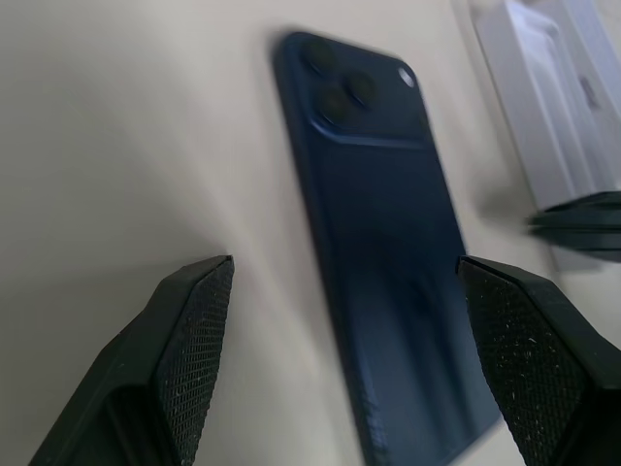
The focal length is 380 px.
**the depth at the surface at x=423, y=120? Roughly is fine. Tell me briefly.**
Looks like 6 in.

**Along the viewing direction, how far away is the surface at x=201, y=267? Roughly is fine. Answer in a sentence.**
I'd estimate 4 in.

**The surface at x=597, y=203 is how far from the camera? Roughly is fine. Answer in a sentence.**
The depth is 6 in.

